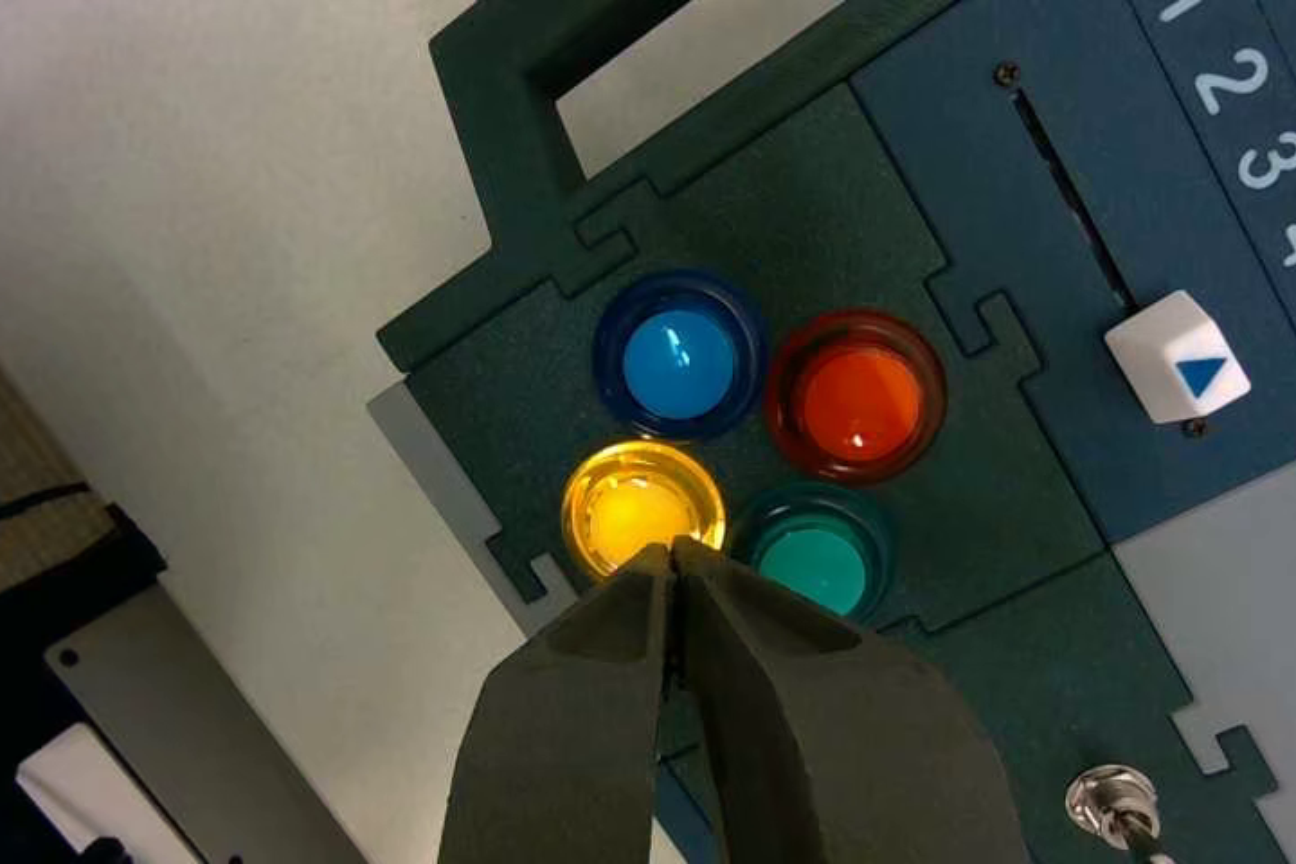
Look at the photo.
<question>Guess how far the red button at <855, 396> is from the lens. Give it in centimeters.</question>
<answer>13.6</answer>
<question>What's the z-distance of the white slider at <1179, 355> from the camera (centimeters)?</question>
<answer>12.1</answer>
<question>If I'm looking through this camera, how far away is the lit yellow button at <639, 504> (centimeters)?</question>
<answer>14.8</answer>
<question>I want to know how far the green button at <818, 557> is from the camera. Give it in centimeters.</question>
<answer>14.4</answer>
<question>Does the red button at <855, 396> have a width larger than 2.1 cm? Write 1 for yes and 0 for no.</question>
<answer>1</answer>
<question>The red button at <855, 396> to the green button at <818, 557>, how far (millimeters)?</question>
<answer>31</answer>
